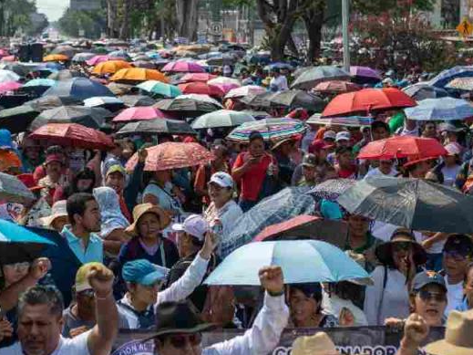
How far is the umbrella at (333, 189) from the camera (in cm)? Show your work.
Edges: (310, 192), (356, 181)
Real span ≈ 39.7 cm
Span in the image = √((356 − 310)² + (192 − 181)²) = 47 px
Focal length ≈ 1140 px
Depth = focal length × real span ÷ span in the image = 1140 × 39.7 ÷ 47 = 962.9 cm
